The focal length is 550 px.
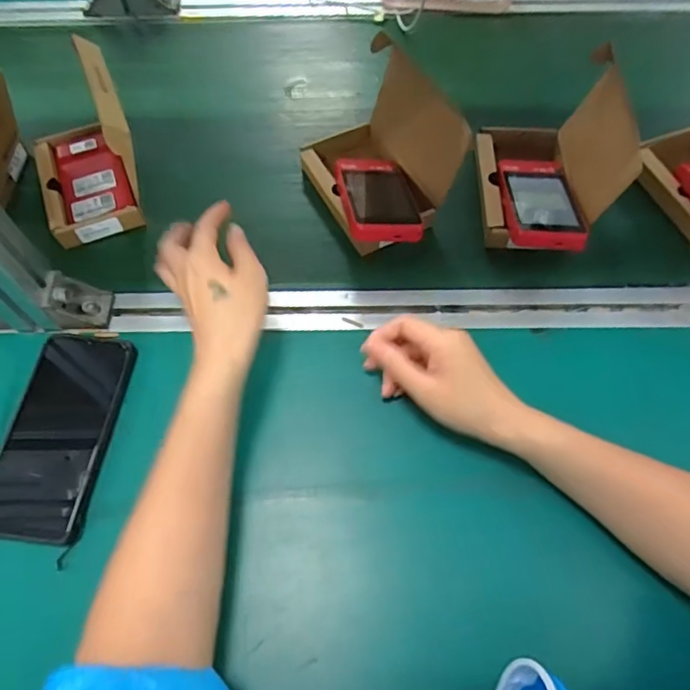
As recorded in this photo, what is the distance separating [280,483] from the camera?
0.418 meters

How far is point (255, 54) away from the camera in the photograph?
2.370 feet

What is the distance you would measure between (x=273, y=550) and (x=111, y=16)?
703 mm

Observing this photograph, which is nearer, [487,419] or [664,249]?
[487,419]

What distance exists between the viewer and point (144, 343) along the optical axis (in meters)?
0.480

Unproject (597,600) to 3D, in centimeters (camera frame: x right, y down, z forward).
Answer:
(17.5, 17.8, 38.5)

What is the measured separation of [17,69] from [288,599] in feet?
2.857

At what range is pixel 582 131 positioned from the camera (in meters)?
0.516

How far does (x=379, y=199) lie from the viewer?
0.604 m

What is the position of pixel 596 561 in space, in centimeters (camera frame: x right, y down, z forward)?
(17.7, 15.2, 38.8)

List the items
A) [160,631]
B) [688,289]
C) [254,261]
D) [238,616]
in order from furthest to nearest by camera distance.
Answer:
[688,289]
[254,261]
[238,616]
[160,631]

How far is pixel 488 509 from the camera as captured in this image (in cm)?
42.0

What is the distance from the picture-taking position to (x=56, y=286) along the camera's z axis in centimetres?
46.7

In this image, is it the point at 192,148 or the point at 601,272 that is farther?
the point at 192,148

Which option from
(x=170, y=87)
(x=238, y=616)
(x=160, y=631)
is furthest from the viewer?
(x=170, y=87)

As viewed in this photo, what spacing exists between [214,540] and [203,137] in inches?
22.13

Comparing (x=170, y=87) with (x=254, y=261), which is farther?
(x=170, y=87)

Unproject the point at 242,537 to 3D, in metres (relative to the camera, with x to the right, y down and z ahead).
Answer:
(-0.074, 0.138, 0.397)

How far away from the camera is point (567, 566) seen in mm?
396

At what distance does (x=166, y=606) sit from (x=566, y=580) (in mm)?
273

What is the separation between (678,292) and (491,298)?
0.569 ft

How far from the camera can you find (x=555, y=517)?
40.4 cm

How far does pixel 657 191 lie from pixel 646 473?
0.317m
